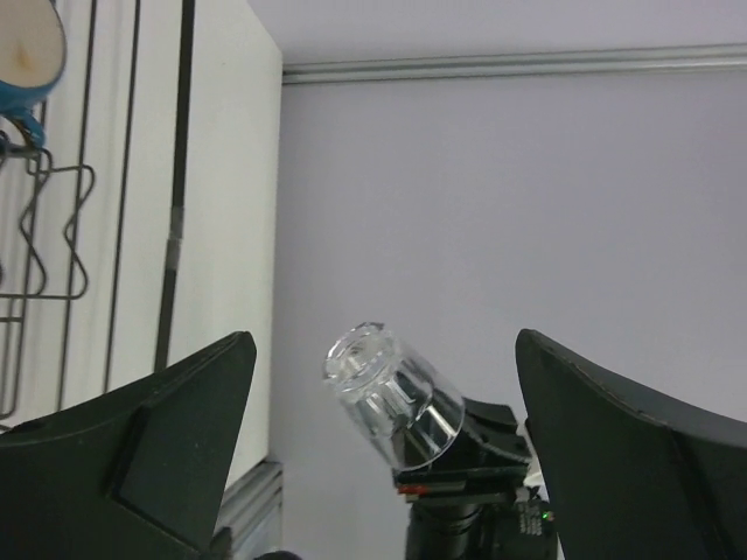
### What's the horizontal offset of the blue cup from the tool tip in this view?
Left 17.8 centimetres

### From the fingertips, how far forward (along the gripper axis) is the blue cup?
About 15.9 centimetres

